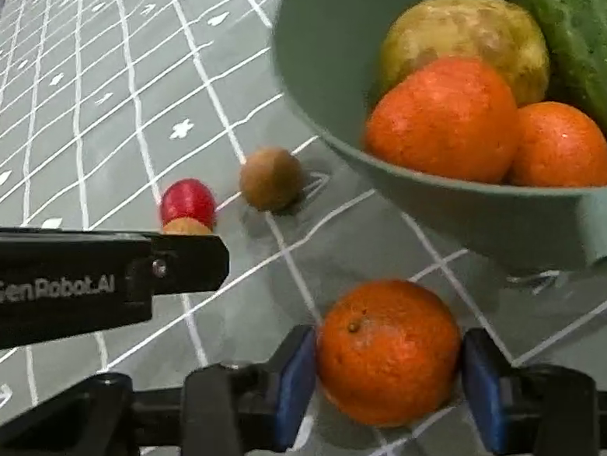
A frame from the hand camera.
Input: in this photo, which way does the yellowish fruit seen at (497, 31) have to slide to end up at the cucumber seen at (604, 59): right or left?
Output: right
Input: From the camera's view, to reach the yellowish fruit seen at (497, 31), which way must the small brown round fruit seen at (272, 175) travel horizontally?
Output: right
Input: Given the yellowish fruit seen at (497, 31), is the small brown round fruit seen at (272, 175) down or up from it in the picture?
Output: down
